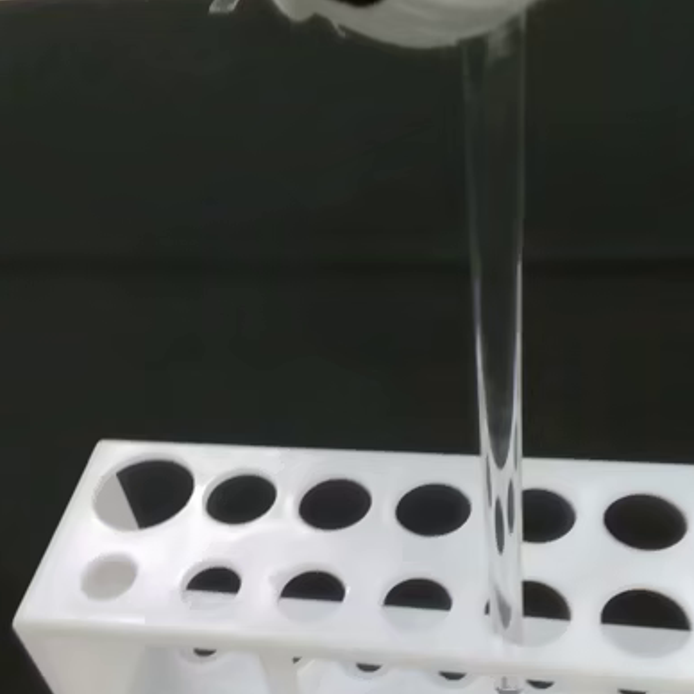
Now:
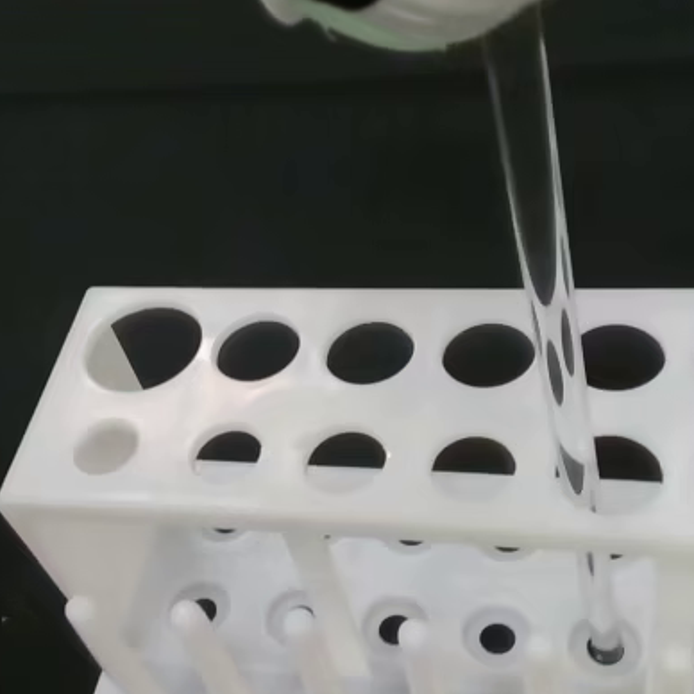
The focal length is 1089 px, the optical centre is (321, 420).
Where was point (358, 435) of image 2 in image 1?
[323, 574]
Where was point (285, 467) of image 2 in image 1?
[261, 598]
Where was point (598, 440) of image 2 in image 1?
[524, 584]
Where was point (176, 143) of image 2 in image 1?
[170, 306]
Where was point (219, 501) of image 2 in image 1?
[204, 626]
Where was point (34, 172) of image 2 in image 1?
[42, 326]
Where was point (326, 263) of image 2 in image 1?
[300, 418]
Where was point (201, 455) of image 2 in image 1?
[190, 586]
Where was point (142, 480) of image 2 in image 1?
[139, 606]
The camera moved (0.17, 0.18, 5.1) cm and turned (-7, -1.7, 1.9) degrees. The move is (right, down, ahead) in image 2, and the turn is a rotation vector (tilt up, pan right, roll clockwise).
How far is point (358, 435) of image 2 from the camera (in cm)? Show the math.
In image 1: (323, 574)
Lens distortion: small
With the camera's turn undone = (323, 574) rotated by (7, 1.7, -1.9) degrees = (358, 439)
Disparity in y = 439 − 435 = 4 px, too small to triangulate
Estimated depth ≈ 25.1 cm
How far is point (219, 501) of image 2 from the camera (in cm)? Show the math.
In image 1: (204, 626)
Lens distortion: small
With the camera's turn undone = (204, 626) rotated by (7, 1.7, -1.9) degrees = (243, 493)
Disparity in x = 243 − 219 = 24 px
Pixels from centre = 243 − 321 = -78 px
Depth = (focal length × move right − pixels from centre × move ahead) / disparity = (1089 × 0.17 − (-78) × 5.1) / 24 = (185.13 − (-397.8)) / 24 = 582.93 / 24 = 24.3 cm
